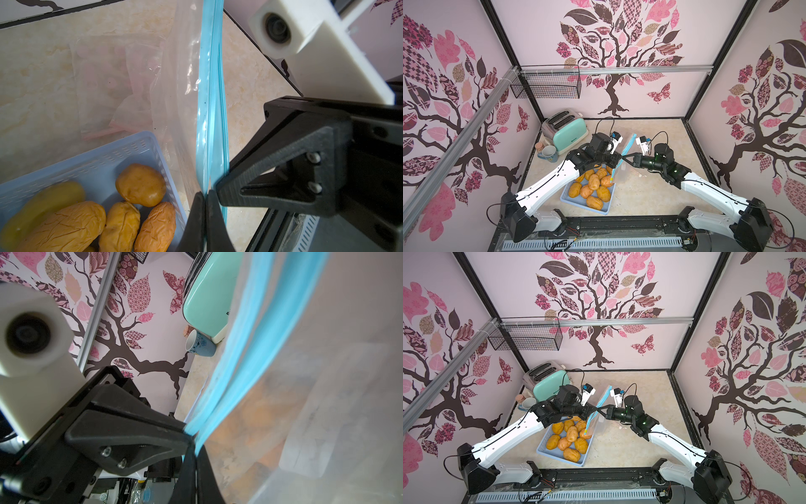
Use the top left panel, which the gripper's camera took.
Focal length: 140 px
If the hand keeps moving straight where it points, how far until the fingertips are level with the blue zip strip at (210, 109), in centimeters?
1.1 cm
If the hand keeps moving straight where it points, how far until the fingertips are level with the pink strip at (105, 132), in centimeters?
19.4 cm
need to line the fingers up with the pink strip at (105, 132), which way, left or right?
left
